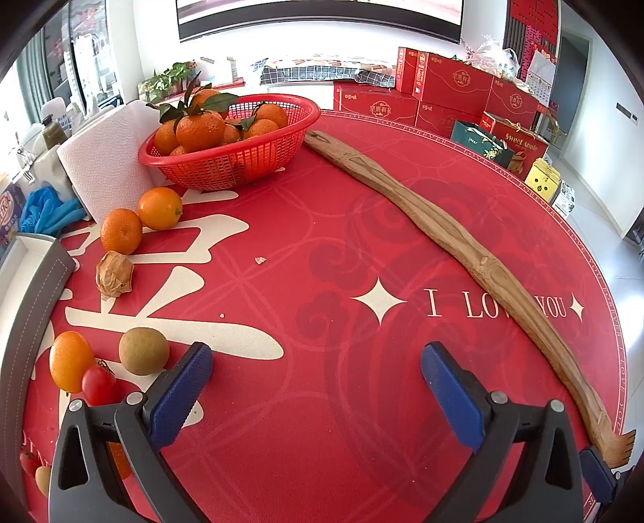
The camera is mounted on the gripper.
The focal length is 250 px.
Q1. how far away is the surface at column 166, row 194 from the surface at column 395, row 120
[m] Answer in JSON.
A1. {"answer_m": 1.268}

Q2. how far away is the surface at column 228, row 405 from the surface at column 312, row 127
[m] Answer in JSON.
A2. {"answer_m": 0.304}

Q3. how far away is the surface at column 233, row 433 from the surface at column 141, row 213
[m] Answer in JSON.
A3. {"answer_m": 0.154}

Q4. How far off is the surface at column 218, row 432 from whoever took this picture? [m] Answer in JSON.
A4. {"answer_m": 0.089}

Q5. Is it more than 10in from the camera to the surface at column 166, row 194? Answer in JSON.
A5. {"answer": false}

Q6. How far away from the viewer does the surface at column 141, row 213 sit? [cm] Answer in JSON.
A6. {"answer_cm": 14.2}

